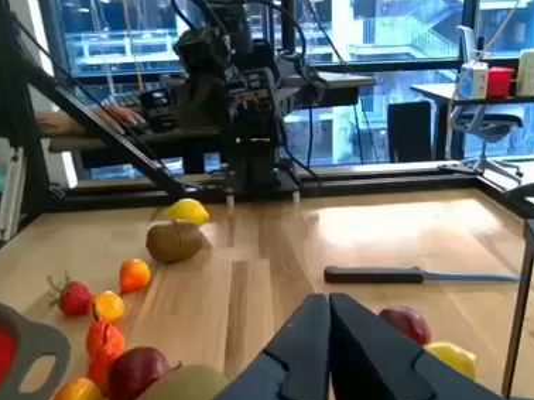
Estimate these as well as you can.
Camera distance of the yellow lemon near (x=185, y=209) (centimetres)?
About 58.7 cm
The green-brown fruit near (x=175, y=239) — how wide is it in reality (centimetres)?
About 6.6 cm
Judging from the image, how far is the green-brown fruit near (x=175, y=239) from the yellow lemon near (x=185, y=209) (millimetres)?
About 58 mm
